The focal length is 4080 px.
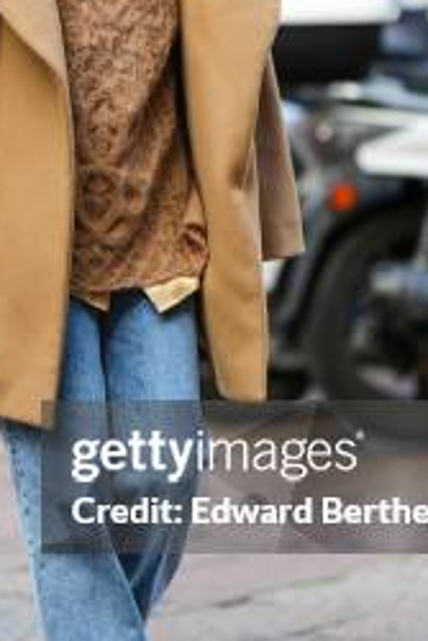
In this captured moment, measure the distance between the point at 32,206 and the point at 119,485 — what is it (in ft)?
1.31

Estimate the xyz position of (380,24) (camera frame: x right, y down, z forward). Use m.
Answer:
(0.39, -0.69, 9.43)

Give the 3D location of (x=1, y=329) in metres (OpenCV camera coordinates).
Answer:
(-0.29, 0.01, 5.55)

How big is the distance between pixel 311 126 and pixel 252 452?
4.68 metres

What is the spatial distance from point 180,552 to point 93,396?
28 centimetres

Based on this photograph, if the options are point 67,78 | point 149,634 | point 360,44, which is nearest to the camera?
point 67,78

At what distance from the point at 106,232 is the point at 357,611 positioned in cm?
230

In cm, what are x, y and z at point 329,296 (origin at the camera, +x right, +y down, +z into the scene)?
(28, -6, 998)

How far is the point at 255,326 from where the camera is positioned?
5.64 metres

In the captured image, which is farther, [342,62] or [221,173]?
[342,62]

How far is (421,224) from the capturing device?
1003cm

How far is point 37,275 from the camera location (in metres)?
5.49

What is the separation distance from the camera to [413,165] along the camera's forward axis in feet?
32.1

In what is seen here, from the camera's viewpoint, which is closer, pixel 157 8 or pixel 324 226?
pixel 157 8

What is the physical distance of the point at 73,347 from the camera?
221 inches

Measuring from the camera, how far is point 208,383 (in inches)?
252

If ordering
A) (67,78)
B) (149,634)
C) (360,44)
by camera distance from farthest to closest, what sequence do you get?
1. (360,44)
2. (149,634)
3. (67,78)

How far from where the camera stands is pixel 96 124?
558cm

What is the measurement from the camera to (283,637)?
747cm

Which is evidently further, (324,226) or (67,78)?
(324,226)

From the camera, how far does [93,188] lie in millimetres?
5594

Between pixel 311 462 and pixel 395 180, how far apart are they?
4613mm

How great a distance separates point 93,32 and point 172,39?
4.6 inches
